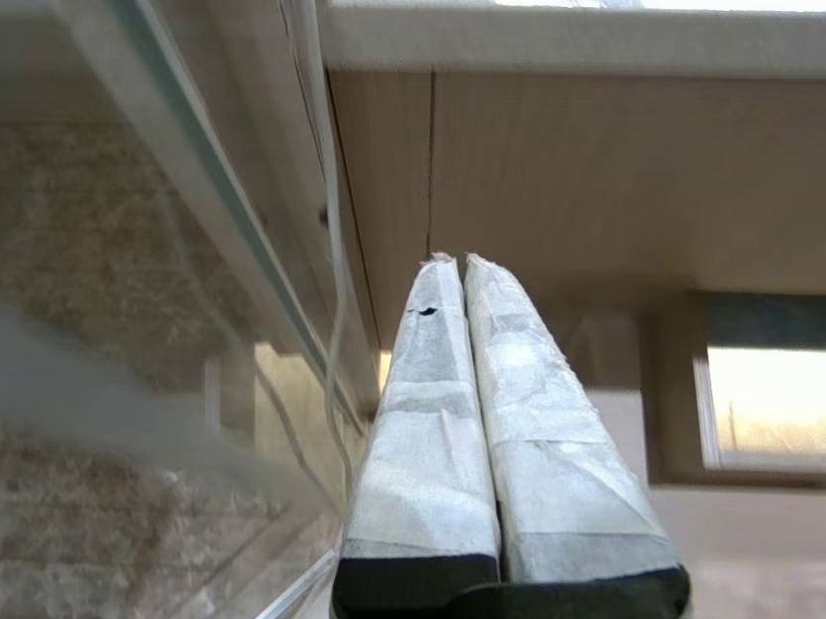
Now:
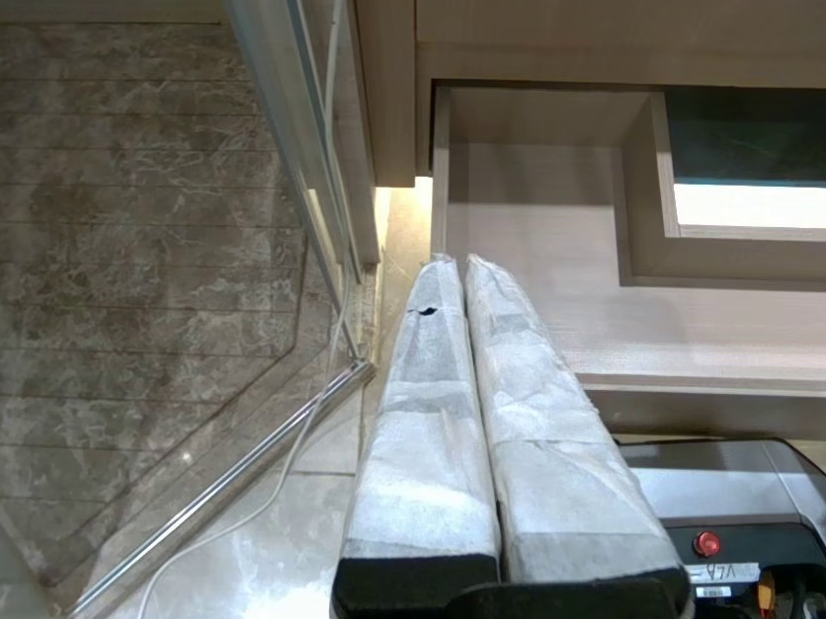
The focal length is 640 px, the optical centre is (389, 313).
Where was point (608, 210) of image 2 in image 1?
[634, 395]
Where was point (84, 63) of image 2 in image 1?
[72, 171]
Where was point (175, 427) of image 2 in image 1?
[164, 597]
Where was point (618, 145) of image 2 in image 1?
[649, 320]
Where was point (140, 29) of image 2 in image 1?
[133, 132]
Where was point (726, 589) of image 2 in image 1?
out of view
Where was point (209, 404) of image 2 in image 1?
[202, 570]
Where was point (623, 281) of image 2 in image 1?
[652, 484]
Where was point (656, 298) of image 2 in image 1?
[687, 504]
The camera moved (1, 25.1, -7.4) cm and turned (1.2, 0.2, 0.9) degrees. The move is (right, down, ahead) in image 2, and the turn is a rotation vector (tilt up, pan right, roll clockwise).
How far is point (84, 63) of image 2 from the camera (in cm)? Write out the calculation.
In image 1: (72, 171)
Lens distortion: small
Corrected for the turn = (72, 171) rotated by (-1.2, -0.2, -0.9) degrees = (69, 190)
Shift in y = 190 − 63 = 127 px
Pixels from centre = 190 − 313 = -123 px
Depth = (focal length × move down − pixels from centre × move ahead) ÷ shift = (640 × 25.1 − (-123) × (-7.4)) ÷ 127 = (16064 − 910.2) ÷ 127 = 15153.8 ÷ 127 = 119.3 cm
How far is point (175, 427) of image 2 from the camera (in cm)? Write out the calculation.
In image 1: (164, 597)
Lens distortion: small
Corrected for the turn = (164, 597) rotated by (-1.2, -0.2, -0.9) degrees = (164, 617)
Shift in y = 617 − 427 = 190 px
Pixels from centre = 617 − 313 = 304 px
Depth = (focal length × move down − pixels from centre × move ahead) ÷ shift = (640 × 25.1 − 304 × (-7.4)) ÷ 190 = (16064 − (-2249.6)) ÷ 190 = 18313.6 ÷ 190 = 96.4 cm
